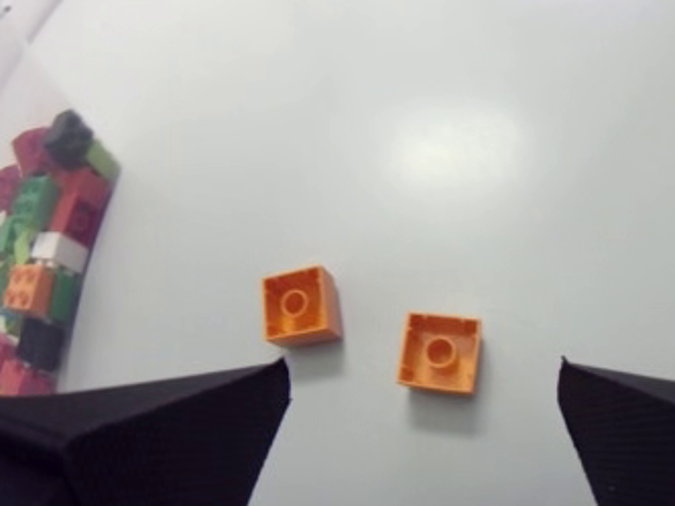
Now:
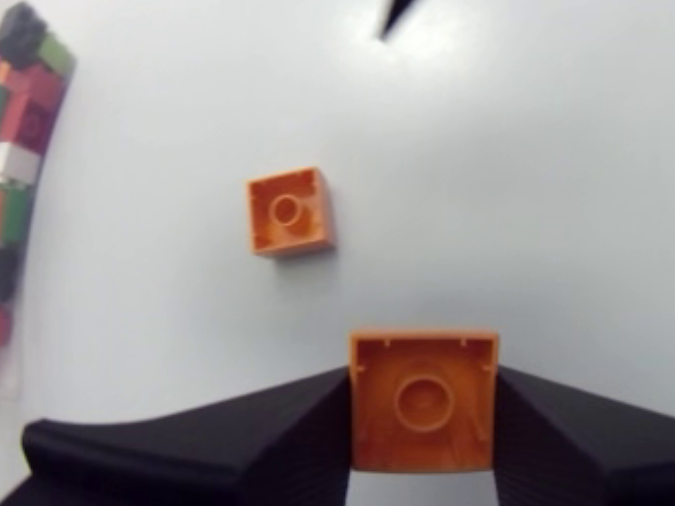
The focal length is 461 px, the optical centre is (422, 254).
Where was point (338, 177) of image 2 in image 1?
[344, 276]
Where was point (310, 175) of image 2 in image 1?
[315, 273]
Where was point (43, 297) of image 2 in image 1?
[83, 373]
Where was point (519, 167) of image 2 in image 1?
[509, 259]
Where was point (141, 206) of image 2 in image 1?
[174, 299]
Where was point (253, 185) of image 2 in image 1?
[267, 282]
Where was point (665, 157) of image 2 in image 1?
[653, 235]
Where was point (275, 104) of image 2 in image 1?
[292, 212]
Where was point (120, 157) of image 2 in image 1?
[158, 255]
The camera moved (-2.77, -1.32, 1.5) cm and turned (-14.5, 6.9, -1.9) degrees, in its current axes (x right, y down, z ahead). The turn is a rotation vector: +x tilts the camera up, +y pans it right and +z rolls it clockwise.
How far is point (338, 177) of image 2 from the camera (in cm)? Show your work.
Same point in image 1: (344, 276)
Lens distortion: small
With the camera's turn undone = (344, 276) rotated by (14.5, -6.9, 1.9) degrees = (284, 153)
Disparity in x = 284 − 338 = -54 px
Pixels from centre = 284 − 422 = -138 px
Depth = (focal length × move right − pixels from centre × move ahead) / disparity = (461 × (-2.77) − (-138) × 1.5) / (-54) = (-1276.97 − (-207)) / (-54) = -1069.97 / (-54) = 19.8 cm
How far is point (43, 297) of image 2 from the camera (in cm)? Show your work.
Same point in image 1: (83, 373)
Lens distortion: too large to triangulate
Estimated depth ≈ 20.4 cm
